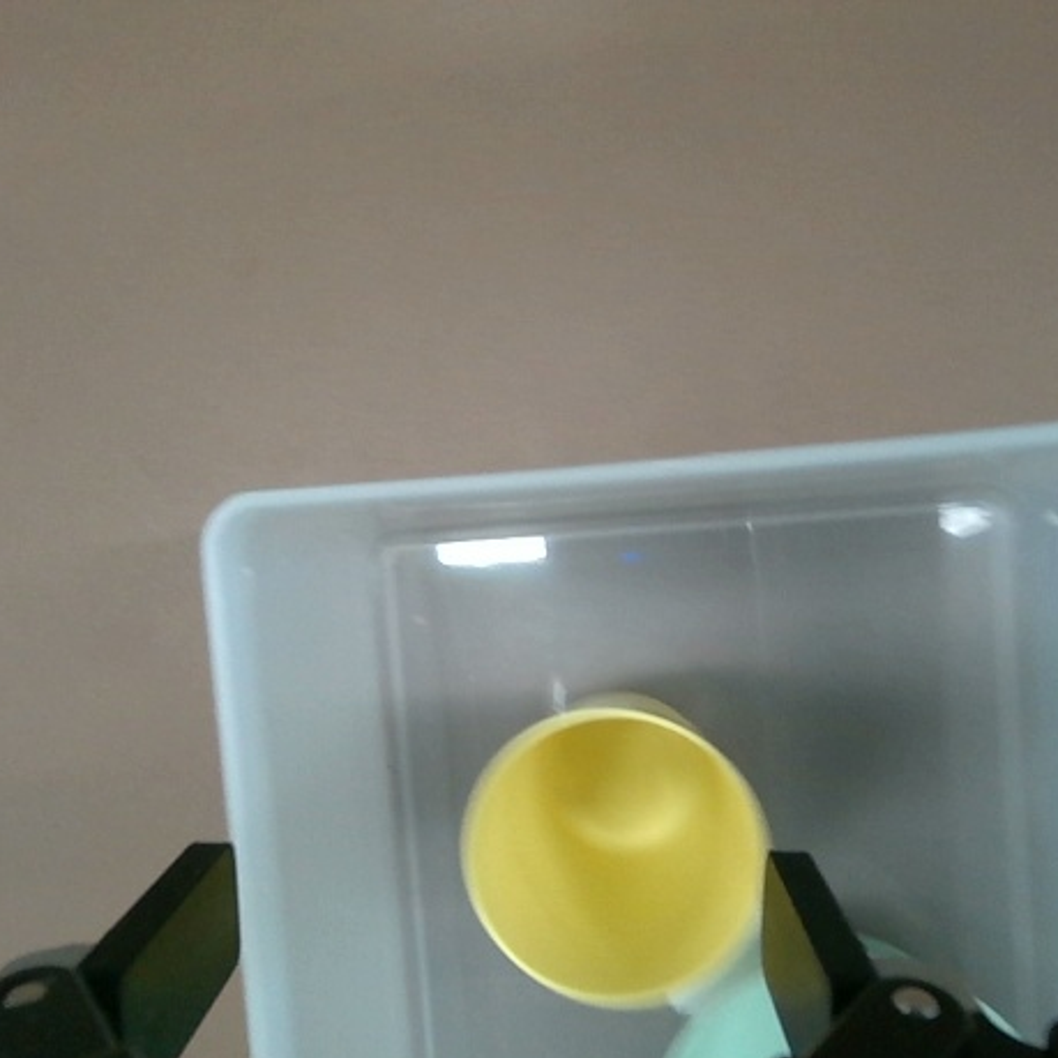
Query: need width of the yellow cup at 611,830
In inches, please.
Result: Just about 3.1 in.
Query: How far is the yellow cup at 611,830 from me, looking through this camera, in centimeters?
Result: About 30.2 cm from the camera.
